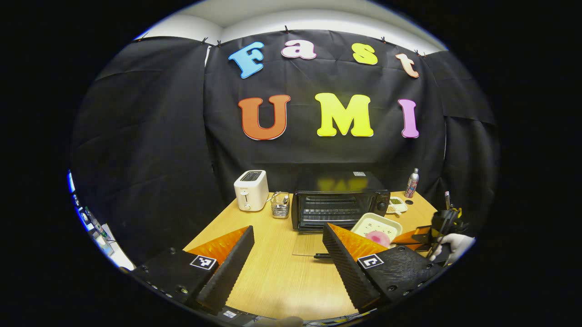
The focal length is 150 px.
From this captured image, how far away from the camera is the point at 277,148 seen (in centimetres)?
80.3

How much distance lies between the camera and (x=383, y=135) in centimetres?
70.5

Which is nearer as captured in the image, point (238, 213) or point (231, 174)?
point (238, 213)

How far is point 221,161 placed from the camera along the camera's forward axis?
2.823 feet

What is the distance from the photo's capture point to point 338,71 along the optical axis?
2.102ft

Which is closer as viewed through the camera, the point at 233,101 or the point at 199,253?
the point at 199,253

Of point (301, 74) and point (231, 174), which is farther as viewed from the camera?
point (231, 174)

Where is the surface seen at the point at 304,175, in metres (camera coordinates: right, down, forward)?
(0.057, 0.039, 0.569)

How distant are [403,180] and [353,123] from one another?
55.3 centimetres

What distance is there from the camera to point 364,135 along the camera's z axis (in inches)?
28.93

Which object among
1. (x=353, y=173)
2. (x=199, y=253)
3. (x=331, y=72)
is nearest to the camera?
(x=199, y=253)

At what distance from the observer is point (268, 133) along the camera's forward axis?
0.79 m

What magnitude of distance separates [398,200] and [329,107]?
669 millimetres

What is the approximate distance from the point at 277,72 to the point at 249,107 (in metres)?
0.29

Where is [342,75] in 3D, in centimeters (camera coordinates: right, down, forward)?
(30.1, -60.9, 64.5)

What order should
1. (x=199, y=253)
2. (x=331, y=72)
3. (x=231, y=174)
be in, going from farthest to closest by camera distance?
(x=231, y=174) > (x=331, y=72) > (x=199, y=253)

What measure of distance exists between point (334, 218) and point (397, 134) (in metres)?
0.68

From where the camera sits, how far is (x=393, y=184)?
77.2cm

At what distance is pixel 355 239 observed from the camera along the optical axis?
103 millimetres

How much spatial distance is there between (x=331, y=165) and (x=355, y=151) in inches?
6.58

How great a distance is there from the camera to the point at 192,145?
673 millimetres

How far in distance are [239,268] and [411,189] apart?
823 millimetres

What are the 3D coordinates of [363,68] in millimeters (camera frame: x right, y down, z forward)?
(452, -691, 605)
